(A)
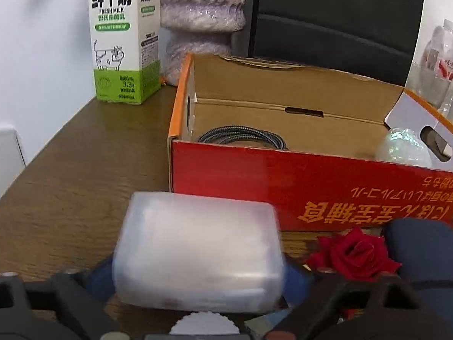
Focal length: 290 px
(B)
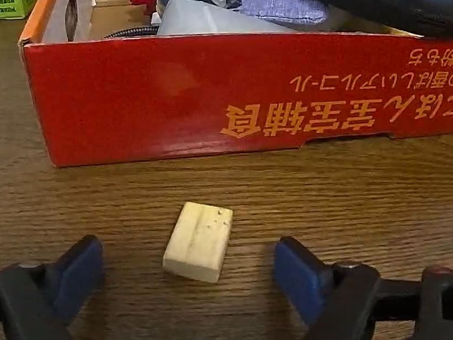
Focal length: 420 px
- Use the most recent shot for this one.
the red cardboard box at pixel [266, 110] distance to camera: 196 millimetres
